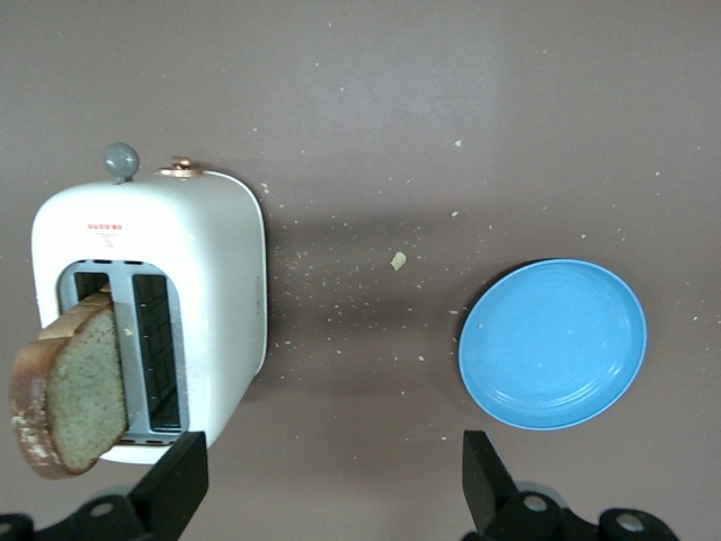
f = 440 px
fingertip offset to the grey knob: Left 15.8 cm, up 13.1 cm, forward 14.7 cm.
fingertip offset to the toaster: Left 12.0 cm, up 7.6 cm, forward 13.9 cm.
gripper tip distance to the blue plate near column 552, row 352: 38.9 cm.
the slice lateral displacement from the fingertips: Left 17.7 cm.
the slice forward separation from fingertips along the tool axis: 10.5 cm.
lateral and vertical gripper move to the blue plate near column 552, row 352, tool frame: Right 22.0 cm, down 5.1 cm.
